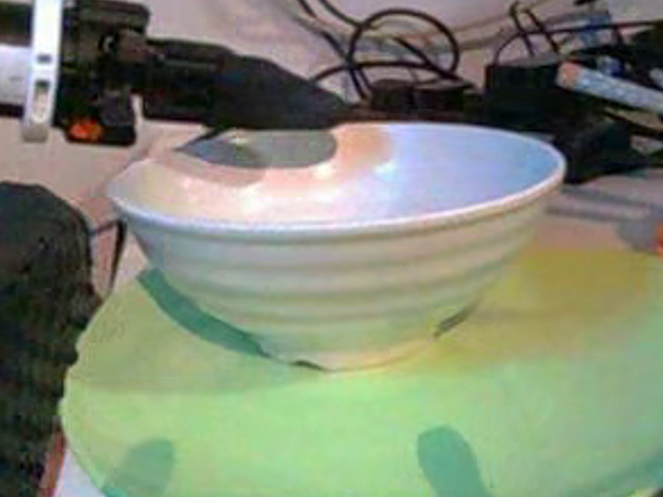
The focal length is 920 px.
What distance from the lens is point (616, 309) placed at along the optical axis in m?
0.334

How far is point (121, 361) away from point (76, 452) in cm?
6.1

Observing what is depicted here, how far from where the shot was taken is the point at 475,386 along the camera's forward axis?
0.297 m

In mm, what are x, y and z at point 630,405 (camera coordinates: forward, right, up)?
(269, 87, -45)

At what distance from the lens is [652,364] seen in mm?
290

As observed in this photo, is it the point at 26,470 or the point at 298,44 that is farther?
the point at 298,44

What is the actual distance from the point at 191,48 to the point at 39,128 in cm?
7.0

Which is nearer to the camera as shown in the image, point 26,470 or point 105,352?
point 26,470

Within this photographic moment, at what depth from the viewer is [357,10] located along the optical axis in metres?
0.810

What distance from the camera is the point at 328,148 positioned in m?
0.392

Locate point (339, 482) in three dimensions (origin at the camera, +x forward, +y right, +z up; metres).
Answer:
(0.251, 0.002, -0.061)

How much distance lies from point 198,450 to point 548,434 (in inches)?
3.96

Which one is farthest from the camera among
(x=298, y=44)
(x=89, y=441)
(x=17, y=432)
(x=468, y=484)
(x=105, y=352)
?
(x=298, y=44)

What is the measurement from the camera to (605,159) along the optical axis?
1.895 feet

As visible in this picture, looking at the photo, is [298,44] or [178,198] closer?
[178,198]

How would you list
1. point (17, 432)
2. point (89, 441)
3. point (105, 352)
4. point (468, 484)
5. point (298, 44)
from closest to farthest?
1. point (17, 432)
2. point (468, 484)
3. point (89, 441)
4. point (105, 352)
5. point (298, 44)

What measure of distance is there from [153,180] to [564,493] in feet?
0.642

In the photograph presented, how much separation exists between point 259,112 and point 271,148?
1.7 centimetres

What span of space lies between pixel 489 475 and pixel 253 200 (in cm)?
17.6

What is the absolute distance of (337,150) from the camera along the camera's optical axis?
392 mm

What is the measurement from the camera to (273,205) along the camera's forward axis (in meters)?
0.386

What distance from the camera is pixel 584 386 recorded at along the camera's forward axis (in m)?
0.286

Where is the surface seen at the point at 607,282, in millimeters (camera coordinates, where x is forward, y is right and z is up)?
(355, 107, -12)
